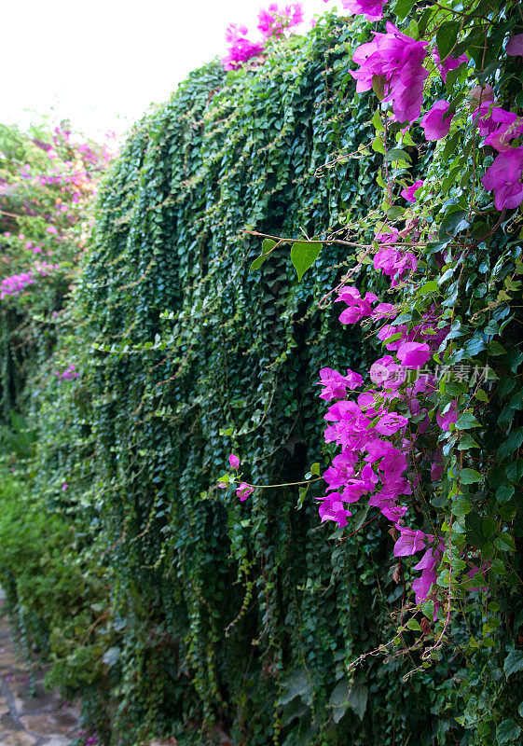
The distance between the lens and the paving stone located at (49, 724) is 482cm.
